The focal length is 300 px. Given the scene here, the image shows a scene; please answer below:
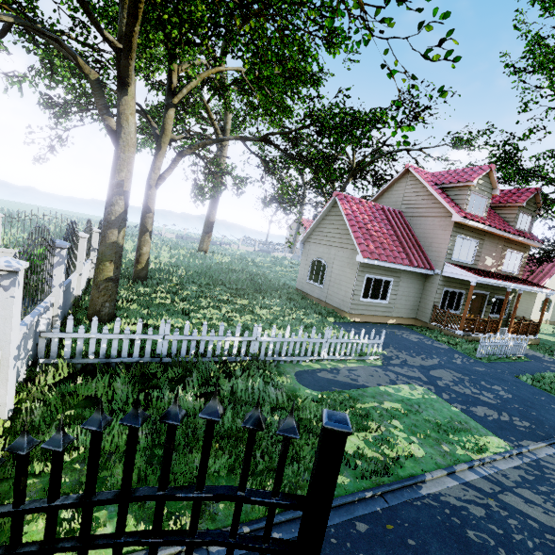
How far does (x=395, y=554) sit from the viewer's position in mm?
3784

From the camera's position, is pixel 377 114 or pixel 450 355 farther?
pixel 450 355

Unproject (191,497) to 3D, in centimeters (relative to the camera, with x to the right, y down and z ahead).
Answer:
(-37, 97, 133)

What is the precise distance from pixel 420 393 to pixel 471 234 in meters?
12.2

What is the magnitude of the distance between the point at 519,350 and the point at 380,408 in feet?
38.9

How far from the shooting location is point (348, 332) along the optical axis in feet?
42.9

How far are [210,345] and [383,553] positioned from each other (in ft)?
17.9

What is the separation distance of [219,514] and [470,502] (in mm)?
4113

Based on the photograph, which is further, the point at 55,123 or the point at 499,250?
the point at 499,250

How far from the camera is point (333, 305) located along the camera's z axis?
54.8 ft

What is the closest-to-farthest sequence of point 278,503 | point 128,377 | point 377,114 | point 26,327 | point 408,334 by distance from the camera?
1. point 278,503
2. point 26,327
3. point 128,377
4. point 377,114
5. point 408,334

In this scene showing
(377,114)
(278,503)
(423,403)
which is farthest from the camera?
(377,114)

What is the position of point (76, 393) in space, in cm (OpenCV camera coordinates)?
(-392, 228, 604)

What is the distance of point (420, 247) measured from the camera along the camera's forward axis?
1737cm

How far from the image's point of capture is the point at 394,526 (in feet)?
13.8

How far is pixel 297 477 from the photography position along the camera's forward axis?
481 centimetres

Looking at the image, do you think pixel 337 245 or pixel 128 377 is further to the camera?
pixel 337 245

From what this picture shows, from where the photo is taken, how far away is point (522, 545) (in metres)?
4.20

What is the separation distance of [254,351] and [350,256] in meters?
9.17

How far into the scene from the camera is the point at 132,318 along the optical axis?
9.48m

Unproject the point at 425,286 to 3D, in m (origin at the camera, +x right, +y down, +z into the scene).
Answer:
(8.61, 0.56, 17.15)

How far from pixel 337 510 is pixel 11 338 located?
5.51 m

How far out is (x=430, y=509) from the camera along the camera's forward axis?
15.1 feet
